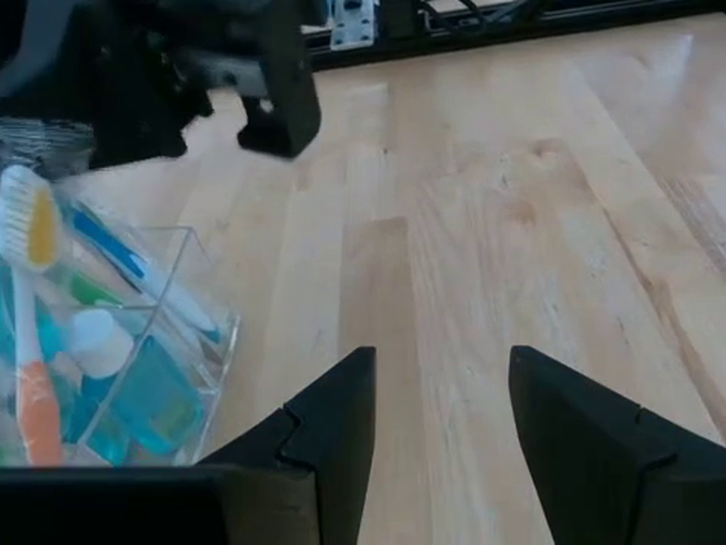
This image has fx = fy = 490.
Operator: If a ripple spread out evenly in all directions from the camera, which object would it pass second, the small blue bottle at 155,403 or the toothbrush at 26,212?
Robot: the small blue bottle
Operator: Treated as a south-up map, would the toothbrush at 26,212 lie to the north of the small blue bottle at 155,403?
Robot: no
Operator: If a scanner read this picture from top to bottom, which of the toothbrush at 26,212 or the small blue bottle at 155,403 would get scanned last?
Robot: the small blue bottle
Operator: Would pushing the toothbrush at 26,212 toward the gripper mean moving it leftward in the camera's view?
Robot: no
